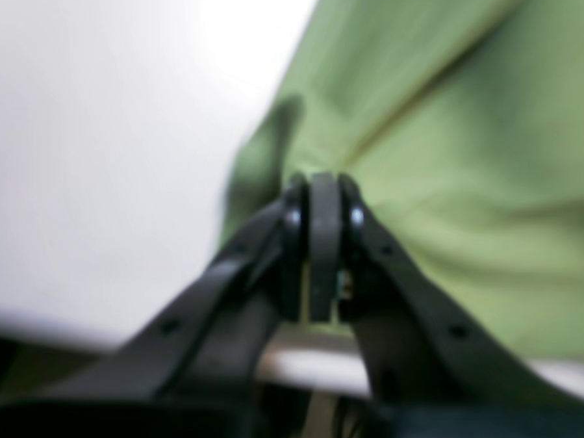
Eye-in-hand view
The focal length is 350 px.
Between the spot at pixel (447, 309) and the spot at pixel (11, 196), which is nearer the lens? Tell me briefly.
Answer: The spot at pixel (447, 309) is nearer the lens.
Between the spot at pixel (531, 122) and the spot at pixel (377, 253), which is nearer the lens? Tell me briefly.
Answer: The spot at pixel (377, 253) is nearer the lens.
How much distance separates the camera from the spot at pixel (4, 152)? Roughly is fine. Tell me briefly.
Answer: 0.15 m, roughly.
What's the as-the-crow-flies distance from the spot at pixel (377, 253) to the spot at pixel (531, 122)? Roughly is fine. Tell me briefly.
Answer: It comes to 0.14 m.
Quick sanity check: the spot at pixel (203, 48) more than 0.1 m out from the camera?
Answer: yes
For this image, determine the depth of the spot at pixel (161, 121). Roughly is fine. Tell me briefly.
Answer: The spot at pixel (161, 121) sits about 0.16 m away.
